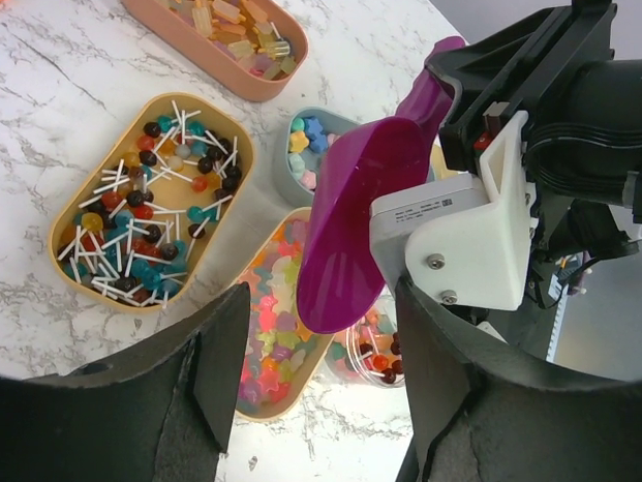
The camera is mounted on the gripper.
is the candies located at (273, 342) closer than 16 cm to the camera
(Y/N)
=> N.
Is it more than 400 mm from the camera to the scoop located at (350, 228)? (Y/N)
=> N.
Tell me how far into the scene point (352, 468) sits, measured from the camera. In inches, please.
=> I'd say 14.9 in.
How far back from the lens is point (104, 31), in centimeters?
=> Approximately 38.1 cm.
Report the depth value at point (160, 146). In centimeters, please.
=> Looks like 35.7 cm.
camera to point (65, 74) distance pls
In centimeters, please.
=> Roughly 35.3 cm.
